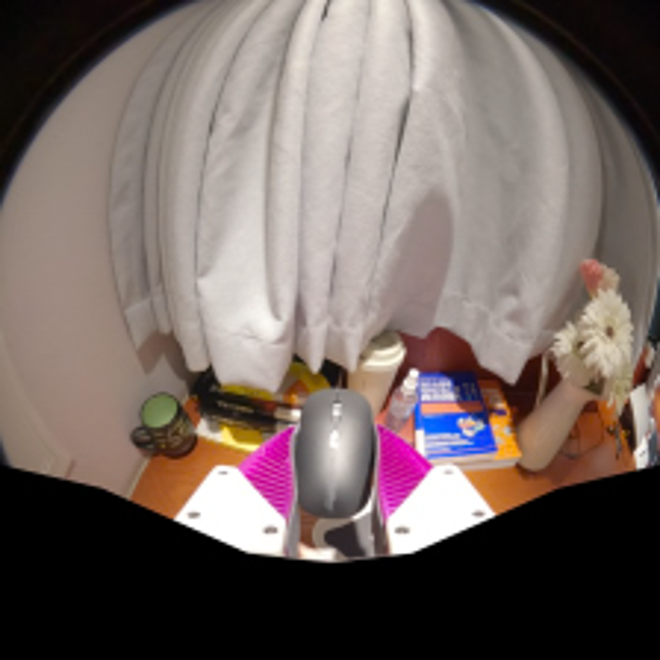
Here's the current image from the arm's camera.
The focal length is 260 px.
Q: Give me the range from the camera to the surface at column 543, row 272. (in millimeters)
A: Approximately 227 mm.
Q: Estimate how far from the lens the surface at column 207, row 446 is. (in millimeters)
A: Approximately 408 mm.
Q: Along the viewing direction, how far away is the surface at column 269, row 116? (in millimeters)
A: Approximately 185 mm.
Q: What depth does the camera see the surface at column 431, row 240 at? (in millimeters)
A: Approximately 277 mm.
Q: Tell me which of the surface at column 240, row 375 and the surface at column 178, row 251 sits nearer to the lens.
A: The surface at column 178, row 251.
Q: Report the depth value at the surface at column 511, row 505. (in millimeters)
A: Approximately 282 mm.
